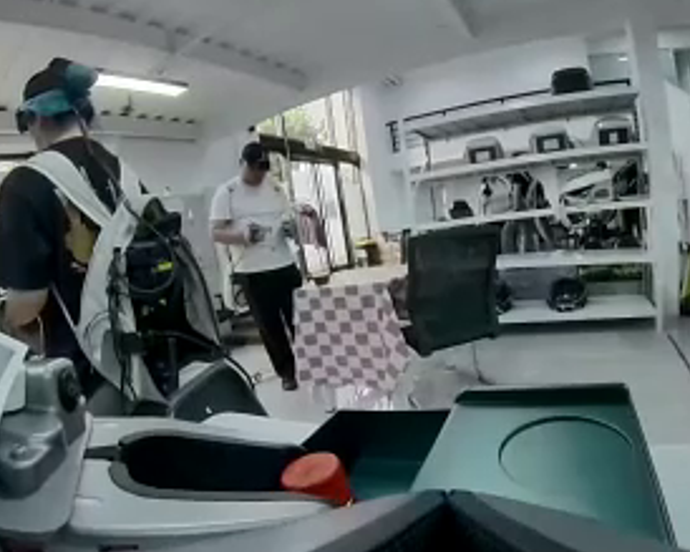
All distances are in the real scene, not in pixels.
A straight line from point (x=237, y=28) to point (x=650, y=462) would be 3.81 meters long.
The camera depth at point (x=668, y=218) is 2.27 meters.
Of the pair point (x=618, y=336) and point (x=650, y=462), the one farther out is point (x=618, y=336).
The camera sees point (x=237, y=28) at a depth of 3.05 meters.
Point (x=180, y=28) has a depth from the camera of 2.90 meters.
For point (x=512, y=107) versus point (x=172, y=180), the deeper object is point (x=172, y=180).
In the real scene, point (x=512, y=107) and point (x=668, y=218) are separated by 1.53 meters, point to point.
